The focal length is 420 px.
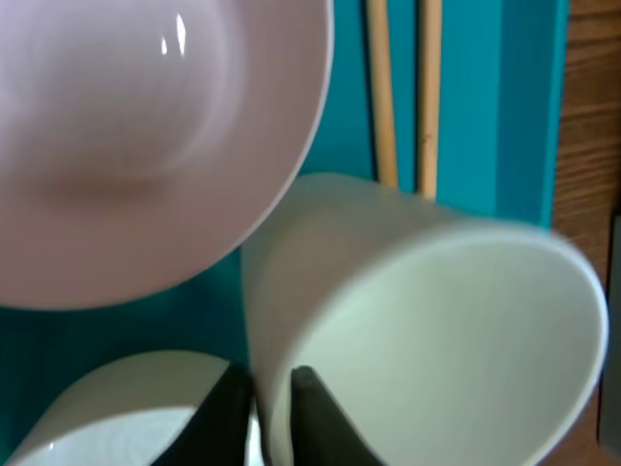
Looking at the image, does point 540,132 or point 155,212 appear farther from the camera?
point 540,132

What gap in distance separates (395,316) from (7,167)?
125mm

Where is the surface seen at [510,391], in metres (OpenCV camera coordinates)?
(0.053, 0.042, 0.116)

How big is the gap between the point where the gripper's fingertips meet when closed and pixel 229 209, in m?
0.047

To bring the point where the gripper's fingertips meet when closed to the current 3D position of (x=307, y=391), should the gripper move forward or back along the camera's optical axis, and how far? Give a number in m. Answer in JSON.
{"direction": "back", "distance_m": 0.017}

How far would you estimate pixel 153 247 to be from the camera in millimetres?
113

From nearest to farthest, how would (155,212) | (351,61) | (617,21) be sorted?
1. (155,212)
2. (351,61)
3. (617,21)

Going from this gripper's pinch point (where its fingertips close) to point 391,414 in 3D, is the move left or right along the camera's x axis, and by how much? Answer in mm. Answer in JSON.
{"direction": "right", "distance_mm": 34}

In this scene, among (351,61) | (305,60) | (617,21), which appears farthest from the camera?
(617,21)

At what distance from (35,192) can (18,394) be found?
0.081 meters

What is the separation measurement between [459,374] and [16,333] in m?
0.146

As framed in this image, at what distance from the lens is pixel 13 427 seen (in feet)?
0.484

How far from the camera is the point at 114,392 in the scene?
123 millimetres

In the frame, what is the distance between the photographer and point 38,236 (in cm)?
10.7

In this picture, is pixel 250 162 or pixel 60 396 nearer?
pixel 250 162

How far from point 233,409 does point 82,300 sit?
51 mm

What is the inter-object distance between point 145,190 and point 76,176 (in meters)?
0.021

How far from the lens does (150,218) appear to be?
0.123 m

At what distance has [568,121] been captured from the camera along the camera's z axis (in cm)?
18.4

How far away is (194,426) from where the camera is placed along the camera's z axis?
6.3 centimetres

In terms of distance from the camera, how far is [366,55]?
146 mm

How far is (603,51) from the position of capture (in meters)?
0.178

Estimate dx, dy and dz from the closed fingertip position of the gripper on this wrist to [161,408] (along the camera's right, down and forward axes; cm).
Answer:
(-3.2, 1.5, 1.8)

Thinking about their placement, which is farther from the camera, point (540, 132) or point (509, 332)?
point (540, 132)

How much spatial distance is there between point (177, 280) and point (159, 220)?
1.09 inches

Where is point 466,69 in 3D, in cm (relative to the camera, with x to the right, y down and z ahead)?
(5.7, -6.0, 16.0)

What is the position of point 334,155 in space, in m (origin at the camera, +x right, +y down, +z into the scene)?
(0.008, -0.028, 0.154)
